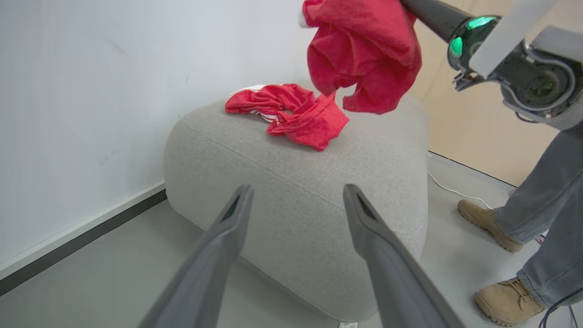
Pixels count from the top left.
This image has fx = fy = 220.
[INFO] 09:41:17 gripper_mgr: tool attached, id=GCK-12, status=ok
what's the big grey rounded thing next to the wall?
It looks like a fabric-covered ottoman or pouf.
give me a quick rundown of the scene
A grey upholstered ottoman sits on a grey floor by a white wall, with a crumpled red and white cloth on top. Another red cloth hangs from a dark device with green lights at the upper right. Someone in jeans and tan shoes stands on the right, and two dark gripper fingers show at the bottom.
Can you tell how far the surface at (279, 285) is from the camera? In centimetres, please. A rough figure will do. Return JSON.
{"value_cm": 52}
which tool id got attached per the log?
The attached tool id is GCK-12.
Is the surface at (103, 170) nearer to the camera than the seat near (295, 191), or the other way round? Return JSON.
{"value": "seat near (295, 191)"}
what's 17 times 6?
17 times 6 is 102.
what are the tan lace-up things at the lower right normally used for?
They're shoes or boots, worn to protect the feet when walking.
